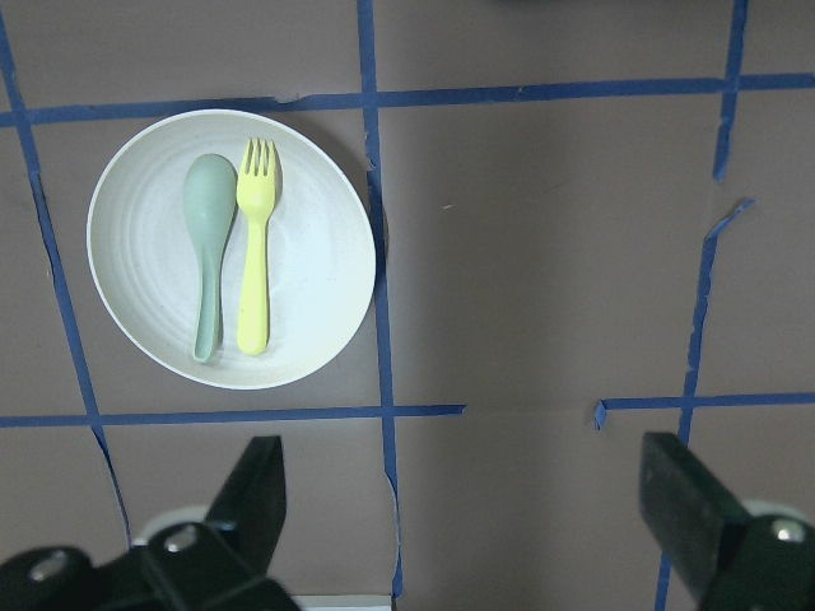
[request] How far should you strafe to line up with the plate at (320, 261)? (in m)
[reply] left 0.089
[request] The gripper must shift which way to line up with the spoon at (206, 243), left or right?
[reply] left
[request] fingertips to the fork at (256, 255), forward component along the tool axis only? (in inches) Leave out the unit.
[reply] 10.7
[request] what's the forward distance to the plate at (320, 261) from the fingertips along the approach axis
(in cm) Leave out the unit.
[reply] 28.2
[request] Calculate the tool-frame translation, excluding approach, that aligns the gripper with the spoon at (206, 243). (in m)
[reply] left 0.166, up 0.026
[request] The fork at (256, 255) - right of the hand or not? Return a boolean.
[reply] false
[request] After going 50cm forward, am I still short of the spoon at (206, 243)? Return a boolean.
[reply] false
